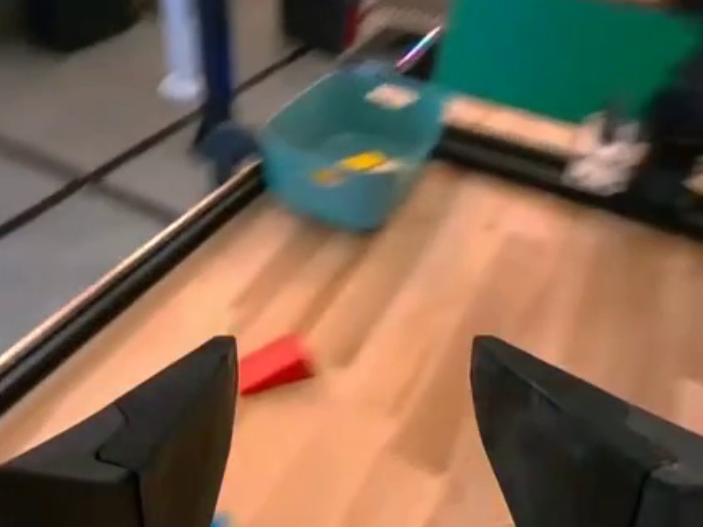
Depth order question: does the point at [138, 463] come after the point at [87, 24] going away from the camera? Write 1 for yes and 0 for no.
0

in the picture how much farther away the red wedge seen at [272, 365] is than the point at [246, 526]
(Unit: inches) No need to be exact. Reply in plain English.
The red wedge seen at [272, 365] sits 3 inches further back.

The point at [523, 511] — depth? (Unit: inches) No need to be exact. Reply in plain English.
It's roughly 3 inches from the lens.

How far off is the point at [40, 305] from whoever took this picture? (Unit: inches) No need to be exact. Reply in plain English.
Around 60 inches.

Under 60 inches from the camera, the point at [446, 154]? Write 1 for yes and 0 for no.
1

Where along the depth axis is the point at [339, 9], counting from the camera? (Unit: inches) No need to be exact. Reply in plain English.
I'd estimate 112 inches.

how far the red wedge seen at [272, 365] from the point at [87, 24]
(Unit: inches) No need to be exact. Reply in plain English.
I'd say 129 inches.

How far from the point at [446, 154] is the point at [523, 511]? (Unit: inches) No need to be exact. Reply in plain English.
Roughly 23 inches in a straight line.

